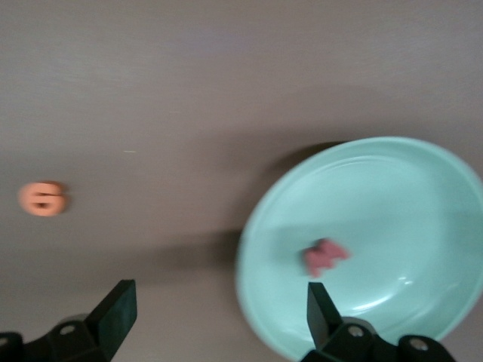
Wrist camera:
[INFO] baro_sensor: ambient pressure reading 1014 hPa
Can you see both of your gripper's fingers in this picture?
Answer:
Yes, both fingers are visible along the bottom edge.
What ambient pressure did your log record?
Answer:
1014 hPa
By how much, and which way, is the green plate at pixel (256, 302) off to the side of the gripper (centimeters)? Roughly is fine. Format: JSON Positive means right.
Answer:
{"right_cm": 2}
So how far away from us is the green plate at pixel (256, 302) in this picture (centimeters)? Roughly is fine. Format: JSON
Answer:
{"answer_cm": 23}
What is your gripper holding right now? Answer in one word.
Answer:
Nothing
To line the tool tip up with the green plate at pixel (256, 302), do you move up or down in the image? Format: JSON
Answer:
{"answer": "down"}
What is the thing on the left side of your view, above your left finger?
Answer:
A small orange object with slots
